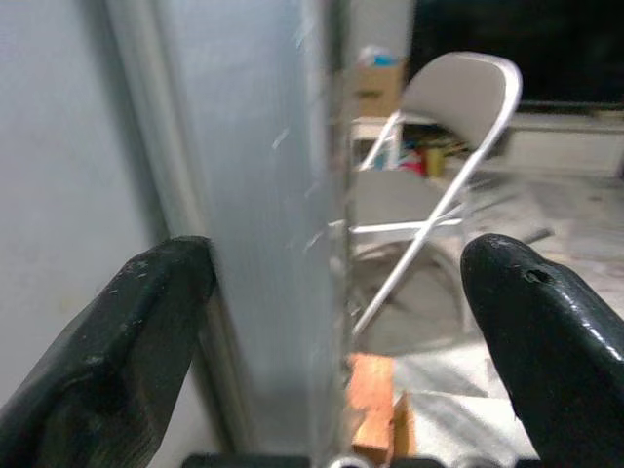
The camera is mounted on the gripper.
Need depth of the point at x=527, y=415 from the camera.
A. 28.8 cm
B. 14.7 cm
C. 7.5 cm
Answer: C
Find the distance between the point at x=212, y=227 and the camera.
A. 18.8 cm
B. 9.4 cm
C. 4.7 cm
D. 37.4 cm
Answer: B
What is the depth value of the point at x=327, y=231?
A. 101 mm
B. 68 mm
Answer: A
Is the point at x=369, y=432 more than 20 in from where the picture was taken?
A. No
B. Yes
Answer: B
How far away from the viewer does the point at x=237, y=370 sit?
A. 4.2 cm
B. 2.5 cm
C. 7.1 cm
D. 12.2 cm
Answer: D
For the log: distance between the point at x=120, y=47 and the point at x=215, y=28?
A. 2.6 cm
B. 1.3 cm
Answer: A
